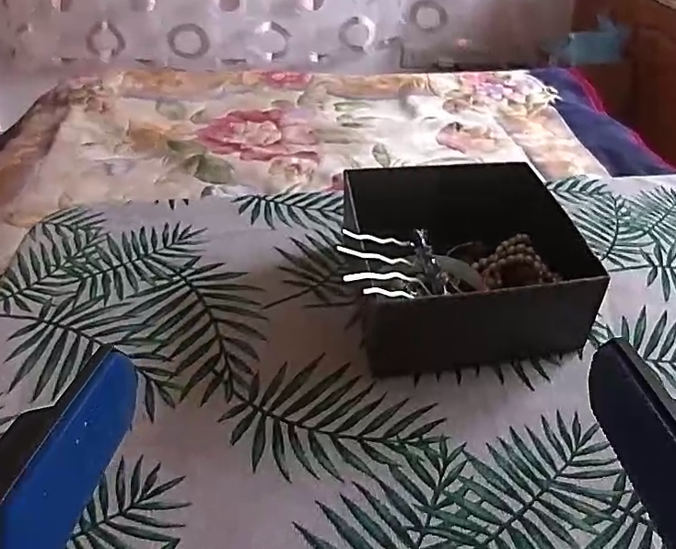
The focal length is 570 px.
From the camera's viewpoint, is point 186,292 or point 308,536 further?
point 186,292

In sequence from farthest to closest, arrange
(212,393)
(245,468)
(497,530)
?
(212,393), (245,468), (497,530)

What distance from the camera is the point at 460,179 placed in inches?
14.45

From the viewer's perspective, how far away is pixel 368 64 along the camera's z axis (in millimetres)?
2125

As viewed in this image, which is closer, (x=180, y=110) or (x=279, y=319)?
(x=279, y=319)

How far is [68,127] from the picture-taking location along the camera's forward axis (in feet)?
3.591

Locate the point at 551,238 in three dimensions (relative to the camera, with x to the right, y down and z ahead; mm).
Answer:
(133, -20, 336)

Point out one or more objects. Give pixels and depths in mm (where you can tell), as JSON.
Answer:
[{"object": "black open box", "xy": [481, 327], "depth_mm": 283}, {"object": "leaf-print cloth", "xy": [366, 530], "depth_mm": 232}, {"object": "floral blanket", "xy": [273, 134], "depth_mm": 1190}, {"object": "brown bead bracelet", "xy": [518, 267]}]

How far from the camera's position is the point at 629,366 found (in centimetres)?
9.3

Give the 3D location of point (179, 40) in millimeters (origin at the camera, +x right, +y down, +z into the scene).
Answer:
(-616, -872, 1963)

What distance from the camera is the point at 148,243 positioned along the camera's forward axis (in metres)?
0.391

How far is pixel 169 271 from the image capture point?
1.213 feet

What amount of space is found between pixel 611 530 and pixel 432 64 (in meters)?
2.166

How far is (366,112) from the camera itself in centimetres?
128.9

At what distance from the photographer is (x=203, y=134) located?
1.187 m

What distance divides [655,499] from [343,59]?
220.4 cm

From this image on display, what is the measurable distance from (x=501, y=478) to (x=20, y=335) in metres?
0.285

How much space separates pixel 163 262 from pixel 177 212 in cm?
6.1
